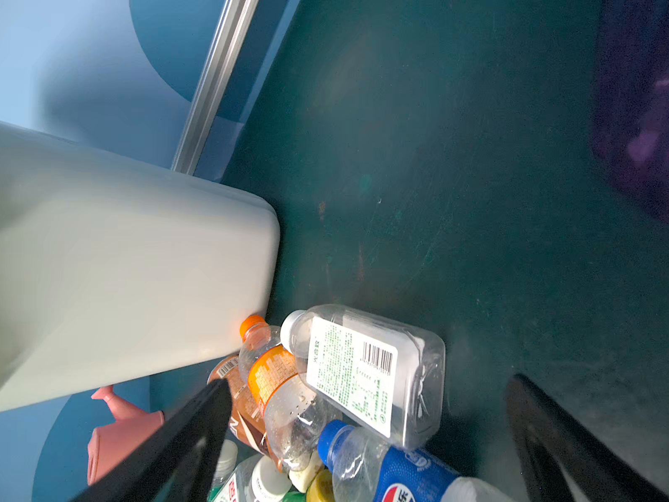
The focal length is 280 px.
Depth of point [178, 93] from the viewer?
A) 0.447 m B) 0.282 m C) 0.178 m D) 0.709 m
A)
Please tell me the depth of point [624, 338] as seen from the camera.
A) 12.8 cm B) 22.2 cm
A)
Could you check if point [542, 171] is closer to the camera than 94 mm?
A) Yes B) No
B)
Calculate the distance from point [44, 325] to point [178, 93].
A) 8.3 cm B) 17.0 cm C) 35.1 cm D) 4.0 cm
C)
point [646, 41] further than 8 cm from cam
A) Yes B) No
A)
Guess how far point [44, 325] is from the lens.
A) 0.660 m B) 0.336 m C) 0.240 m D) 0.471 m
C)
